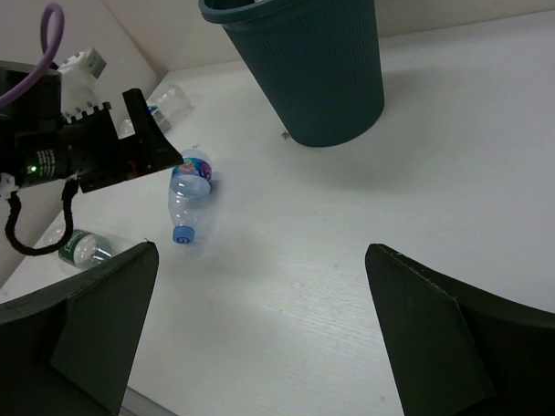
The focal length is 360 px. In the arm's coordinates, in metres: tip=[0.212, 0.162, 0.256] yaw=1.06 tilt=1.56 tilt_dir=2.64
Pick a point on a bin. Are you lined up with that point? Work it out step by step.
Bin: at (313, 65)
Going straight down, the gripper lands at: (369, 390)
Error right in the picture ≈ 0.018 m, after correcting for the viewing angle (in raw pixels, the point is left of the landing spot)
Error up in the picture ≈ 0.332 m
Picture right, in the arm's axes = (cos(yaw), sin(yaw)) = (cos(1.06), sin(1.06)) = (0.489, 0.872)
Picture up, in the arm's axes = (-sin(yaw), cos(yaw)) = (-0.872, 0.489)
Move = error right · picture right + error up · picture up = 0.018 · (0.489, 0.872) + 0.332 · (-0.872, 0.489) = (-0.281, 0.178) m
Target = tip + move = (0.212, 0.162) + (-0.281, 0.178) = (-0.069, 0.340) m
Distance to move = √((-0.281)² + 0.178²) = 0.333 m
Lined up (within 0.02 m)? 0.333 ≥ 0.02, so no
